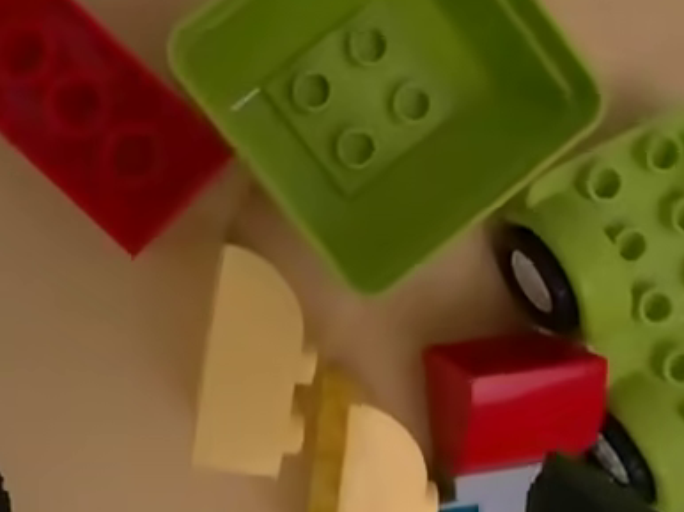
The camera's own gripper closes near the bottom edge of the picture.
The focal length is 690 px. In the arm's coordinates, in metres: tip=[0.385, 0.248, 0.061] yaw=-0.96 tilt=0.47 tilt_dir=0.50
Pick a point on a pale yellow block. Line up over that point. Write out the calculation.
Pale yellow block: at (257, 358)
Going straight down, the gripper lands at: (248, 403)
Offset right in the picture ~ 0.002 m
Offset up in the picture ~ 0.010 m
Picture right, in the arm's axes = (cos(yaw), sin(yaw)) = (cos(-0.96), sin(-0.96)) = (0.574, -0.819)
Picture up, in the arm's axes = (-sin(yaw), cos(yaw)) = (0.819, 0.574)
Move = offset right * picture right + offset up * picture up = 0.002 * (0.574, -0.819) + 0.010 * (0.819, 0.574) = (0.009, 0.004) m
Target = tip + move = (0.385, 0.248) + (0.009, 0.004) = (0.394, 0.252) m
Distance to move = sqrt(0.009**2 + 0.004**2) = 0.010 m
Lined up already (within 0.02 m)? 0.010 < 0.02, so yes
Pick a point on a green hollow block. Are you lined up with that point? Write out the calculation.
Green hollow block: at (383, 71)
Going straight down, the gripper lands at: (248, 403)
Offset right in the picture ~ 0.032 m
Offset up in the picture ~ 0.075 m
Picture right, in the arm's axes = (cos(yaw), sin(yaw)) = (cos(-0.96), sin(-0.96)) = (0.574, -0.819)
Picture up, in the arm's axes = (-sin(yaw), cos(yaw)) = (0.819, 0.574)
Move = offset right * picture right + offset up * picture up = 0.032 * (0.574, -0.819) + 0.075 * (0.819, 0.574) = (0.080, 0.017) m
Target = tip + move = (0.385, 0.248) + (0.080, 0.017) = (0.465, 0.265) m
Distance to move = sqrt(0.080**2 + 0.017**2) = 0.082 m
Lined up (within 0.02 m)? 0.082 >= 0.02, so no
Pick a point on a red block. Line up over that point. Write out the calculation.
Red block: at (45, 75)
Going straight down, the gripper lands at: (248, 403)
Offset right in the picture ~ -0.045 m
Offset up in the picture ~ 0.073 m
Picture right, in the arm's axes = (cos(yaw), sin(yaw)) = (cos(-0.96), sin(-0.96)) = (0.574, -0.819)
Picture up, in the arm's axes = (-sin(yaw), cos(yaw)) = (0.819, 0.574)
Move = offset right * picture right + offset up * picture up = -0.045 * (0.574, -0.819) + 0.073 * (0.819, 0.574) = (0.034, 0.079) m
Target = tip + move = (0.385, 0.248) + (0.034, 0.079) = (0.419, 0.327) m
Distance to move = sqrt(0.034**2 + 0.079**2) = 0.086 m
Lined up already (within 0.02 m)? 0.086 >= 0.02, so no
